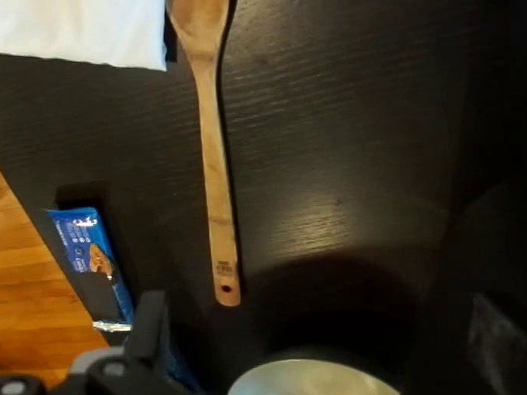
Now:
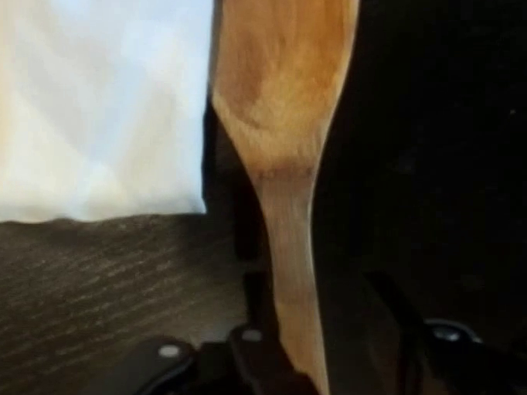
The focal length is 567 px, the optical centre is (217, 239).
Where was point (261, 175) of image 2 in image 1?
[191, 57]
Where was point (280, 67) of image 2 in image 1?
[200, 8]
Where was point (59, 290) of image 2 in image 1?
[109, 96]
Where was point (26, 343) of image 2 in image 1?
[95, 119]
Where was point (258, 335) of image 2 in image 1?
on the gripper
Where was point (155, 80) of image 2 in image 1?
[138, 11]
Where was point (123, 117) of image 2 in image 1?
[125, 25]
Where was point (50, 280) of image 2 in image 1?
[106, 90]
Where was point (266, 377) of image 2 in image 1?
on the gripper
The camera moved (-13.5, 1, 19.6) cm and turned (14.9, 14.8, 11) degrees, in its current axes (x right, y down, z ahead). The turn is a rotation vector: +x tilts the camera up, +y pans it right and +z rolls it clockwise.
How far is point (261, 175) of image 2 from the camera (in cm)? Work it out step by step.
In image 1: (191, 57)
Lens distortion: small
Without the rotation = (191, 57) rotated by (-14.9, -14.8, -11) degrees = (23, 227)
Shift in x = 23 - 261 = -238 px
Pixels from centre = 23 - 217 = -194 px
Depth = (focal length × move right - pixels from centre × move ahead) / shift = (567 × (-13.5) - (-194) × 19.6) / (-238) = (-7654.5 - (-3802.4)) / (-238) = -3852.1 / (-238) = 16.2 cm
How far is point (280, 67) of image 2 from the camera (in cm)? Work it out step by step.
In image 1: (200, 8)
Lens distortion: small
Without the rotation = (200, 8) rotated by (-14.9, -14.8, -11) degrees = (25, 181)
Shift in x = 25 - 280 = -255 px
Pixels from centre = 25 - 217 = -192 px
Depth = (focal length × move right - pixels from centre × move ahead) / shift = (567 × (-13.5) - (-192) × 19.6) / (-255) = (-7654.5 - (-3763.2)) / (-255) = -3891.3 / (-255) = 15.3 cm
